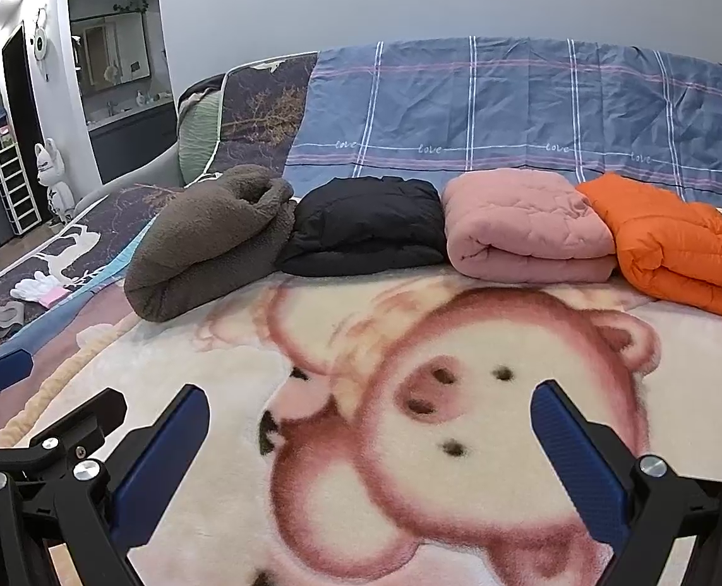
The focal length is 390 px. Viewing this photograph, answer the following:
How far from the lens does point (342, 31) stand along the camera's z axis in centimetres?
118.8

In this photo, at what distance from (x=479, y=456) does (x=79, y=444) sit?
257 mm

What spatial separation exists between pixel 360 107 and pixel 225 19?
2.938ft

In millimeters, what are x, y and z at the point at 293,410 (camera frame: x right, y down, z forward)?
(-60, 104, 331)

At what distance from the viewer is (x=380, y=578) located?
0.653ft

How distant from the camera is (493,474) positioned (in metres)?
0.249

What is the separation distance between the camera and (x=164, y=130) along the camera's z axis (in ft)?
9.311

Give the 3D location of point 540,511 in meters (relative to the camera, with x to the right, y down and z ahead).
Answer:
(0.120, 0.151, 0.215)

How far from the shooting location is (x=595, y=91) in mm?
859

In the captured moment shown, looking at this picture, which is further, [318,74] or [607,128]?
[318,74]

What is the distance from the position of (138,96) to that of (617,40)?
12.974ft

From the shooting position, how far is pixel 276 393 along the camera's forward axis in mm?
351

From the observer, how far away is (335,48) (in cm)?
116.3

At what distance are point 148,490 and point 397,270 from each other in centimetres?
43.7

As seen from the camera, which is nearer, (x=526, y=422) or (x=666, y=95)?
(x=526, y=422)

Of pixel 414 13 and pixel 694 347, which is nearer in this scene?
pixel 694 347

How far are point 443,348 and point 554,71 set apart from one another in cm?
100.4

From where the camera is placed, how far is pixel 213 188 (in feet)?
1.619

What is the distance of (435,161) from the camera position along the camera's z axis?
1.025 meters

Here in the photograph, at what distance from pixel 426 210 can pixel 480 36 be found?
92.8 centimetres

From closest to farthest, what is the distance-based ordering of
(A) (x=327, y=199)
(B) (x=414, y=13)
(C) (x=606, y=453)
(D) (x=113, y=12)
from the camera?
(C) (x=606, y=453), (A) (x=327, y=199), (B) (x=414, y=13), (D) (x=113, y=12)

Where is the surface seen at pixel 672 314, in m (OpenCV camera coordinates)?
(0.344, 0.027, 0.330)

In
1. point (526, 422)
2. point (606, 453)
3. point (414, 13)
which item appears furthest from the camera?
point (414, 13)
